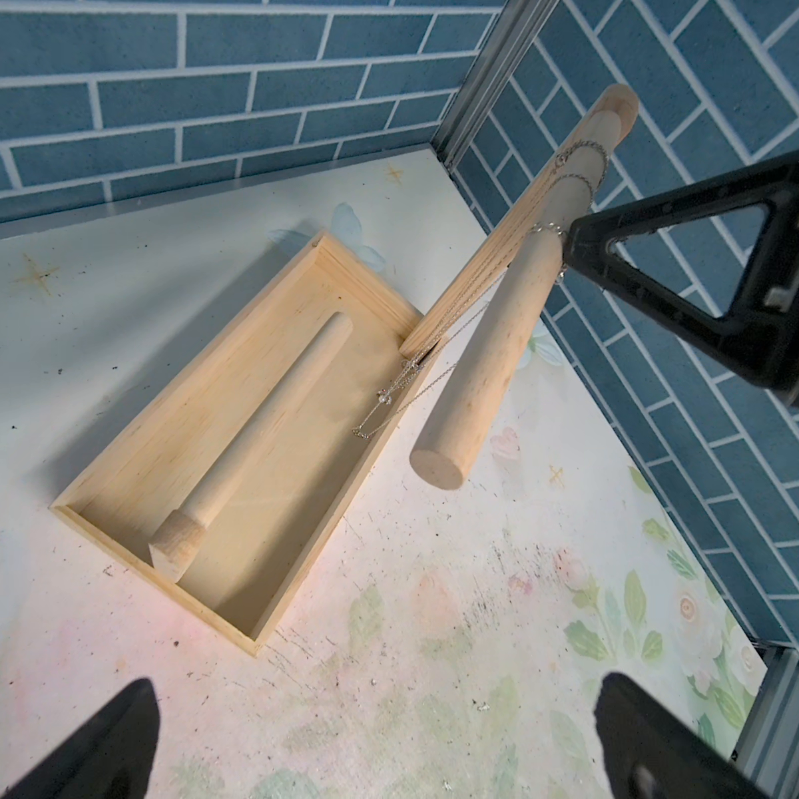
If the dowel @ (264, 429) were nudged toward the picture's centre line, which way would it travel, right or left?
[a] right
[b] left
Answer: a
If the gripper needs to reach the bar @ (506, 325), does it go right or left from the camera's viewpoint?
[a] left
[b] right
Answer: b
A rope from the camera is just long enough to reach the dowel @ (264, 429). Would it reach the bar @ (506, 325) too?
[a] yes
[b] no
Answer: a
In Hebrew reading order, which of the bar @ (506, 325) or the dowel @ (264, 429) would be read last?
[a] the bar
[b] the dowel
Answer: b
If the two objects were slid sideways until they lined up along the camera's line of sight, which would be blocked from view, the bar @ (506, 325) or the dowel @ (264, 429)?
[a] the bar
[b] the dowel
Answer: b
